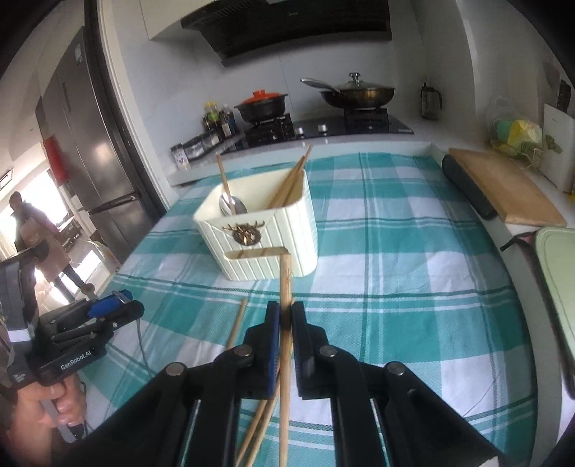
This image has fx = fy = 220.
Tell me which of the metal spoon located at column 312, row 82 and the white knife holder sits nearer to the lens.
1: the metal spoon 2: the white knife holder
2

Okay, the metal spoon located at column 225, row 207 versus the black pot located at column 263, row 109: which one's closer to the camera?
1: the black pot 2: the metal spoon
2

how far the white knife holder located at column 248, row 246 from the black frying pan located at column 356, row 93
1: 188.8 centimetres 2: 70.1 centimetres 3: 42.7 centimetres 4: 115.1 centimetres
2

